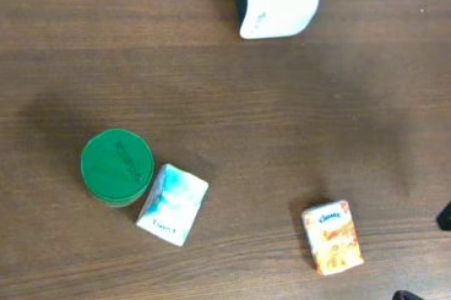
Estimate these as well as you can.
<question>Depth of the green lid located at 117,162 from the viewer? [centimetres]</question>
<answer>36.3 cm, roughly.</answer>
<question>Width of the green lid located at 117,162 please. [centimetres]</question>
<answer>The green lid located at 117,162: about 6.6 cm.</answer>
